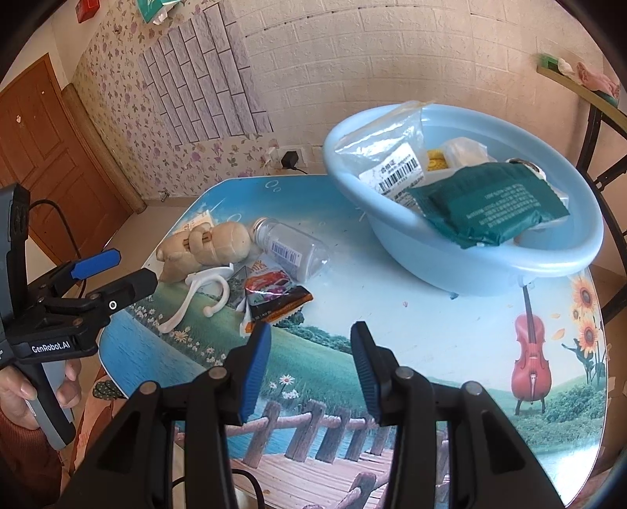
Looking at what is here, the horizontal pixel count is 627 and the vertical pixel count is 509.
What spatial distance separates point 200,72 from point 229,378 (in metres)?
1.061

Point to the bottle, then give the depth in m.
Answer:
(292,251), 0.198 m

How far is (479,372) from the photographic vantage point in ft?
0.422

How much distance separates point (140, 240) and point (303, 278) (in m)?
1.737

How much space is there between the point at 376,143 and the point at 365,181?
0.024 metres

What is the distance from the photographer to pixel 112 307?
4.09 inches

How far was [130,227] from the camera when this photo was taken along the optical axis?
160.1 centimetres

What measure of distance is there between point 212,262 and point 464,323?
0.233 metres

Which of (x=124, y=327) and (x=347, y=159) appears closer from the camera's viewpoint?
(x=347, y=159)

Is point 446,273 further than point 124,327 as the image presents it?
No

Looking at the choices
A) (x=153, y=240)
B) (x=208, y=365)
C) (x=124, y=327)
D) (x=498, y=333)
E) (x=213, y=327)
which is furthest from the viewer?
(x=153, y=240)

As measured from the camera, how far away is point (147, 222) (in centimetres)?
153.9

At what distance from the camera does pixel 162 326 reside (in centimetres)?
20.3

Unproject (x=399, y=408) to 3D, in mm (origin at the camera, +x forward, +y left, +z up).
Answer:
(64, -28, -47)

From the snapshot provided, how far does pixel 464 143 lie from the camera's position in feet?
0.495

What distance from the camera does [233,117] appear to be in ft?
2.626

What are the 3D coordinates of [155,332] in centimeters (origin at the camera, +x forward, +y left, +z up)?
(21.2, 16.7, -7.3)

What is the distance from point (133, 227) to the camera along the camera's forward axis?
62.27 inches
